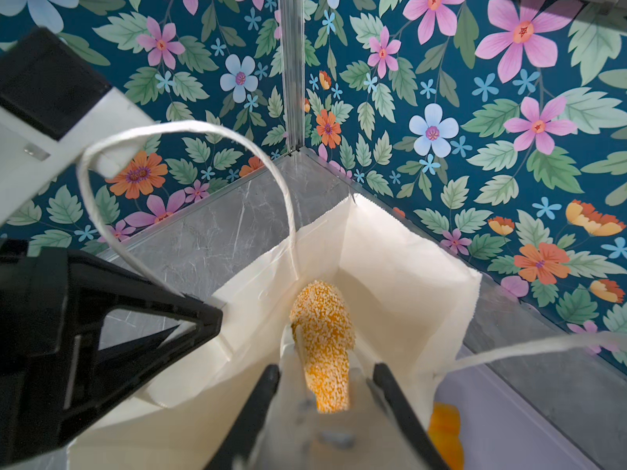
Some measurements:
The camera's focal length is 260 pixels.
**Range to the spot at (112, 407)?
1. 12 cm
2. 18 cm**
1

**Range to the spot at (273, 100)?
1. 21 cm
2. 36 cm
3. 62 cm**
3

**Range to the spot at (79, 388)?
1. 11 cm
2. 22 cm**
1

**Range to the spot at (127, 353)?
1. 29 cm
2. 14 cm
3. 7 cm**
2

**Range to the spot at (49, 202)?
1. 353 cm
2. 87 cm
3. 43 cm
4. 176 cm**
3

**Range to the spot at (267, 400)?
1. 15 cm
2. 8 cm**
2

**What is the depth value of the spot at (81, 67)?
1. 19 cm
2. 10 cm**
2

